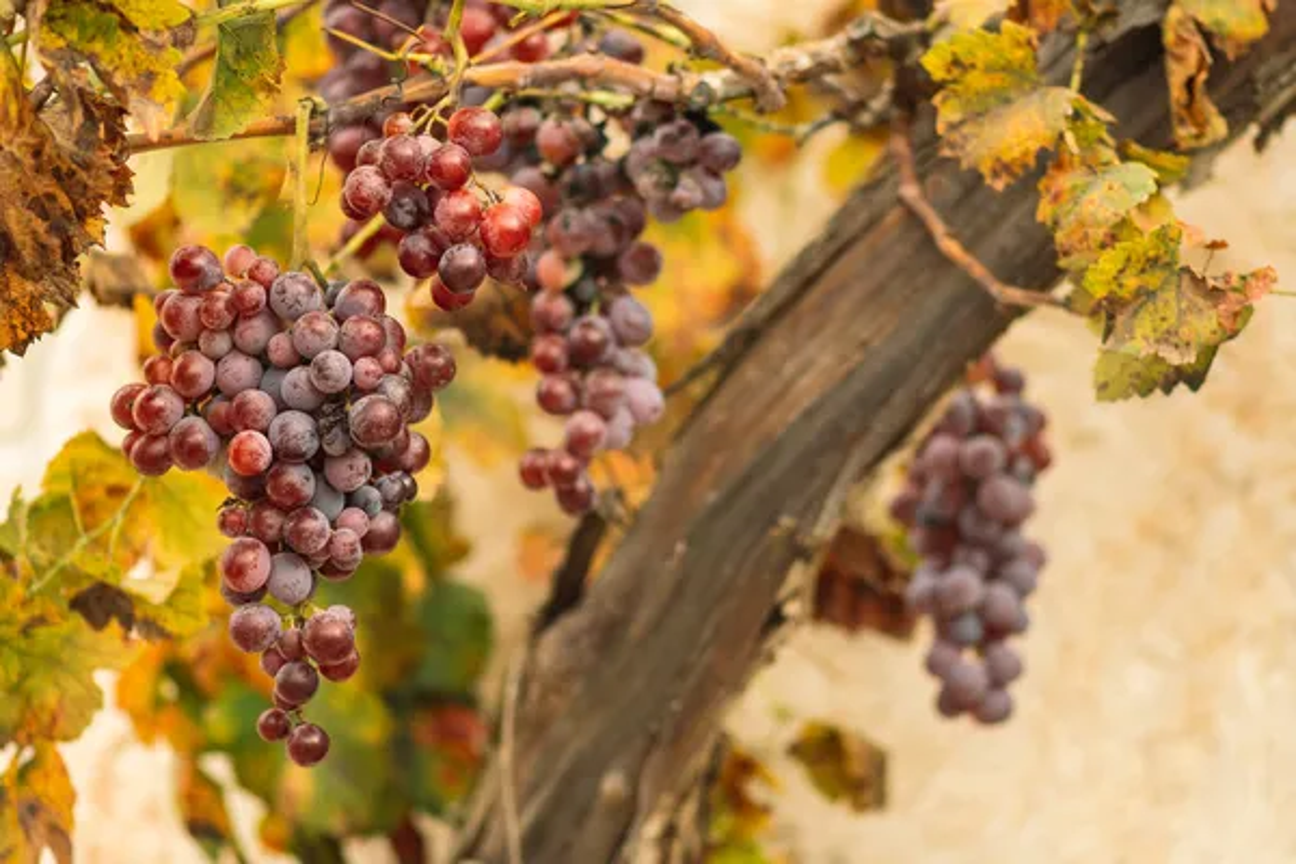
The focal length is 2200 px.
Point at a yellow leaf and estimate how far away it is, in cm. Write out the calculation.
Location: (996, 102)
Endpoints: (966, 33), (1024, 171)
Size in the image = √((1024 - 966)² + (171 - 33)²) = 150 px
Actual size ≈ 6.3 cm
Distance from the camera = focal length × actual size / size in the image = 2200 × 6.3 / 150 = 92.4 cm
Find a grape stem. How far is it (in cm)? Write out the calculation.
Location: (601, 78)
Endpoints: (128, 137), (919, 33)
Size in the image = √((919 - 128)² + (137 - 33)²) = 798 px
Actual size ≈ 33.7 cm
Distance from the camera = focal length × actual size / size in the image = 2200 × 33.7 / 798 = 92.9 cm
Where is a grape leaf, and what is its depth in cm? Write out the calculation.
Location: (143, 513)
Endpoints: (48, 465), (223, 547)
Size in the image = √((223 - 48)² + (547 - 465)²) = 193 px
Actual size ≈ 8.7 cm
Distance from the camera = focal length × actual size / size in the image = 2200 × 8.7 / 193 = 99.2 cm
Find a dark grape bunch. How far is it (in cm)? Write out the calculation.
Location: (286, 450)
Endpoints: (247, 247), (325, 752)
Size in the image = √((325 - 247)² + (752 - 247)²) = 511 px
Actual size ≈ 17.8 cm
Distance from the camera = focal length × actual size / size in the image = 2200 × 17.8 / 511 = 76.6 cm
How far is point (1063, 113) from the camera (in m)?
0.91
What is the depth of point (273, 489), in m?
0.76
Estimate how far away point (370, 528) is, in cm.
78.1
